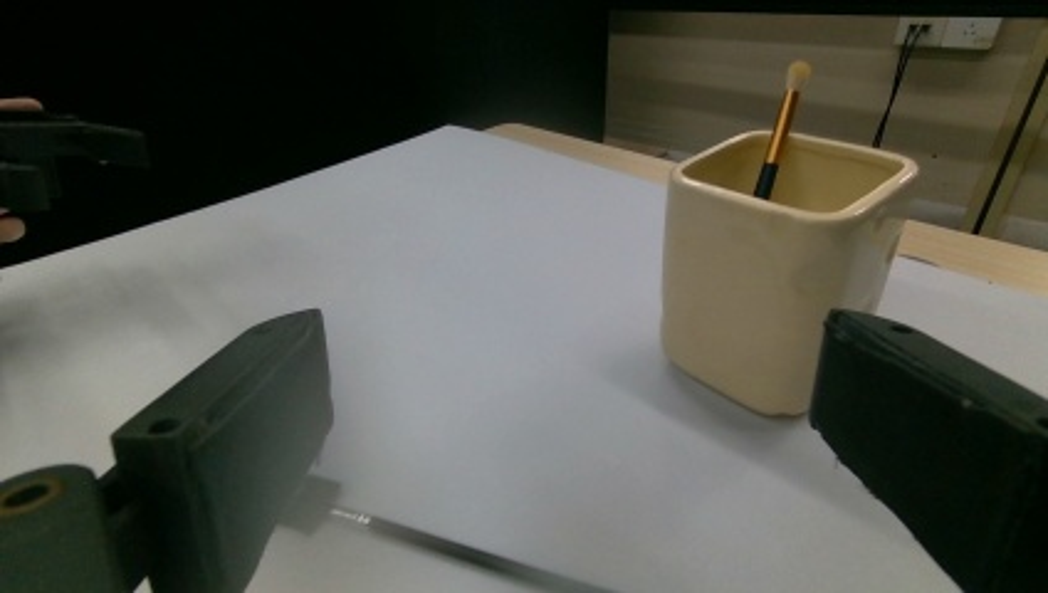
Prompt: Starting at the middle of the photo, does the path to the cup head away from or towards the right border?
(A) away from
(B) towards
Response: B

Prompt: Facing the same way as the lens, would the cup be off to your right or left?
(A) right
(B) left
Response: A

